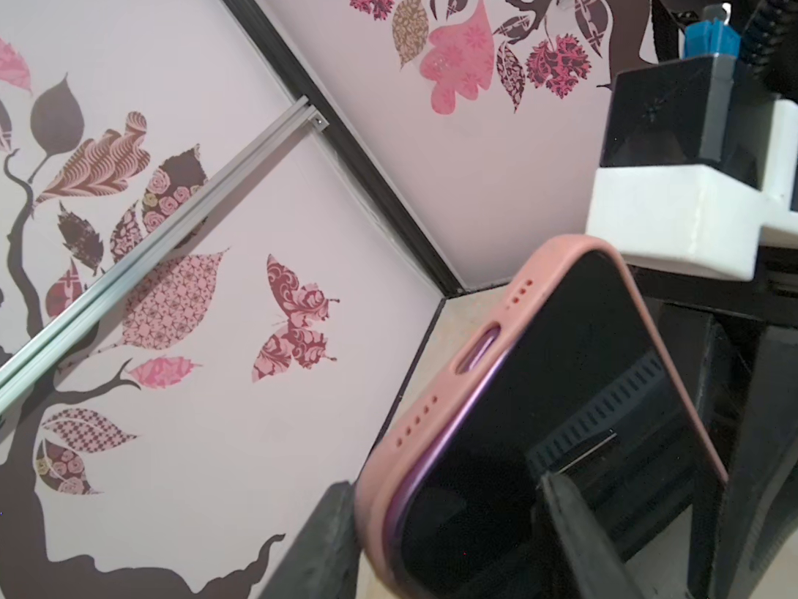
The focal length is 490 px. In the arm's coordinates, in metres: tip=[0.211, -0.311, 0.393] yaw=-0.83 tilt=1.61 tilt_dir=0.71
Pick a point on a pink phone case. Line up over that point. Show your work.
Pink phone case: pixel (414, 442)
Going straight down, the gripper lands at: (438, 512)
Offset right in the image ≈ 0.007 m (measured in the arm's xy plane; from this camera angle, the point appears left of the landing spot)
Offset up in the image ≈ -0.003 m
Image right, in the arm's axes = (cos(yaw), sin(yaw)) = (cos(-0.83), sin(-0.83)) = (0.675, -0.738)
Image up, in the arm's axes = (-sin(yaw), cos(yaw)) = (0.738, 0.675)
Move = offset right * image right + offset up * image up = 0.007 * (0.675, -0.738) + (-0.003) * (0.738, 0.675) = (0.003, -0.007) m
Target = tip + move = (0.211, -0.311) + (0.003, -0.007) = (0.214, -0.318) m
Distance to move = sqrt(0.003^2 + (-0.007)^2) = 0.008 m
Lined up to begin with (within 0.02 m)? 0.008 < 0.02, so yes
